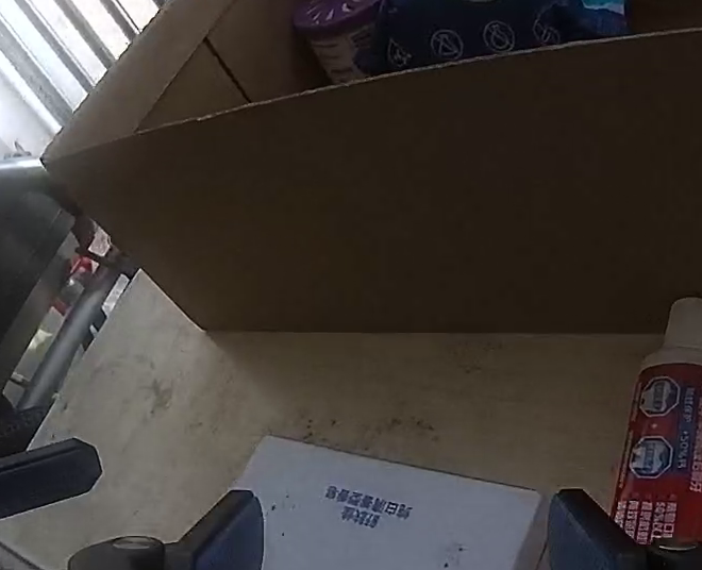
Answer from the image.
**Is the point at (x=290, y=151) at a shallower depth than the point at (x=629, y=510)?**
No

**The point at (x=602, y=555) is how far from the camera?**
Around 9.8 cm

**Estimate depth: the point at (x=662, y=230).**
Around 20.3 cm

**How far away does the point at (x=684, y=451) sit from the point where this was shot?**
Around 18.5 cm

